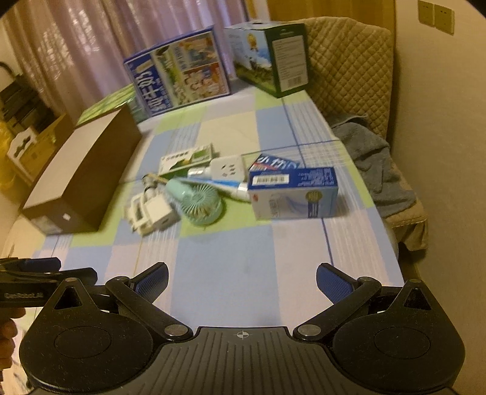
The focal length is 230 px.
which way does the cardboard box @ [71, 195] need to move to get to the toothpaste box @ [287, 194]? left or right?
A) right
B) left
A
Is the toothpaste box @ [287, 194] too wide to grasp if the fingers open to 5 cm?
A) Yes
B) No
A
